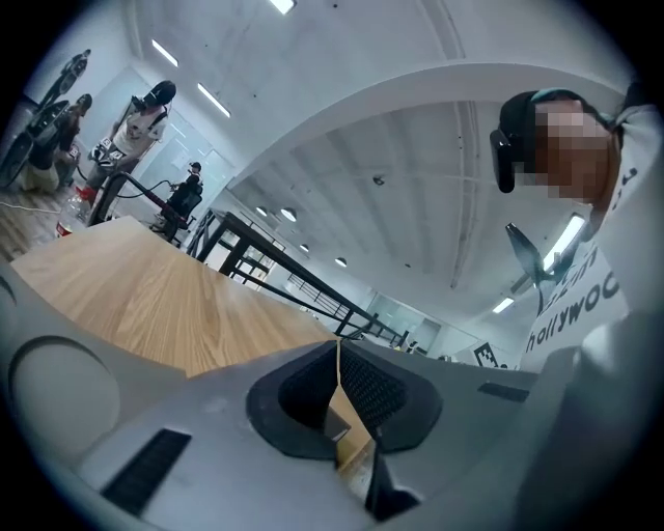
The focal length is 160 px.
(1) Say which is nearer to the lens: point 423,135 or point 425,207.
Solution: Point 423,135
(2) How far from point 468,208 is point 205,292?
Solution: About 3.52 m
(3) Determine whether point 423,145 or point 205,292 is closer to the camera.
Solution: Point 205,292
